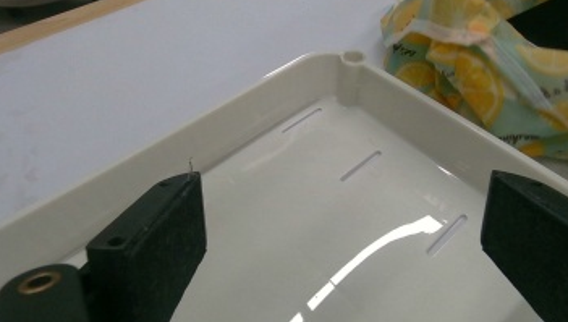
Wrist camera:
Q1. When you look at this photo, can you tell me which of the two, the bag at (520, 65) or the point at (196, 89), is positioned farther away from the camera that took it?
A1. The farther one is the point at (196, 89).

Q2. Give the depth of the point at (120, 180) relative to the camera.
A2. The depth is 19.3 cm.

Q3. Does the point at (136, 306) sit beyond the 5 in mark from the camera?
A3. No.

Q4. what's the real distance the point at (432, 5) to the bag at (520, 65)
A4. 5.8 cm or so.

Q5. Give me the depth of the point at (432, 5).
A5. The camera is 19.3 cm from the point at (432, 5).

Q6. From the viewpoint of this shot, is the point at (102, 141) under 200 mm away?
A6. No.

